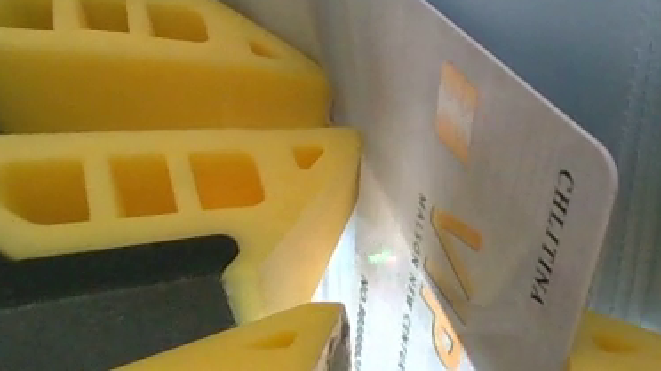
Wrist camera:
From the hand camera's perspective, the silver credit card located at (493, 178) is offset from the gripper centerline by 2.4 centimeters up.
The photo places the silver credit card located at (493, 178) at a depth of 8.5 centimeters.
The left/right gap between the gripper fingers and the silver credit card located at (493, 178) measures 0.6 centimeters to the right.
